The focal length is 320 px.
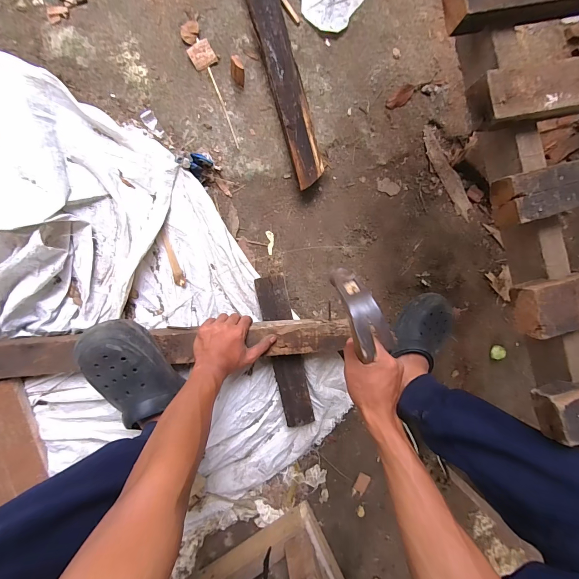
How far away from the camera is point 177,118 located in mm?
618

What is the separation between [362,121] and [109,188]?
0.526 m

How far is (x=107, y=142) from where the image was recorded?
570 millimetres

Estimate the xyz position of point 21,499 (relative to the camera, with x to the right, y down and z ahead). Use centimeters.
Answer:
(-24.6, 19.3, 29.0)

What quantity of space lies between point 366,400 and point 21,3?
0.906m

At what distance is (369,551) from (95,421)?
0.681 m

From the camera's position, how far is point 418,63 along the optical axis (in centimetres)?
69.0

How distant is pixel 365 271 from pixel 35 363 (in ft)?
2.147

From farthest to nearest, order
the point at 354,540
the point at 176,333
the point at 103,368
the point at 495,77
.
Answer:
the point at 354,540 → the point at 176,333 → the point at 103,368 → the point at 495,77

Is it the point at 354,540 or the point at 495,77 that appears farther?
the point at 354,540

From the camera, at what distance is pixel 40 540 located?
25.2cm

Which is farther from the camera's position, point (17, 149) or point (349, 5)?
point (349, 5)

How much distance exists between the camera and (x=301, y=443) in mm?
677

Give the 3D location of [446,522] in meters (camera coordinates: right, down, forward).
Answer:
(0.167, 0.248, 0.336)

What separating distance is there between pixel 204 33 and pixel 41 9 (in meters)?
0.292

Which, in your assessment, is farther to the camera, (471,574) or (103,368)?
(103,368)

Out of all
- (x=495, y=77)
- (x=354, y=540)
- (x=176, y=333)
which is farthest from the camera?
(x=354, y=540)

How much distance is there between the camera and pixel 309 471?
0.717 m

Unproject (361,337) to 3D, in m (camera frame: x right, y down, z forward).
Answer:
(0.078, 0.052, 0.340)

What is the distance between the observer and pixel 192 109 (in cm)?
62.4

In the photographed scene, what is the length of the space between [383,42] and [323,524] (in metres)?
1.058

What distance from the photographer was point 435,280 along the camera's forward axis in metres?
0.737

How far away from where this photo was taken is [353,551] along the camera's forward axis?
0.719 meters
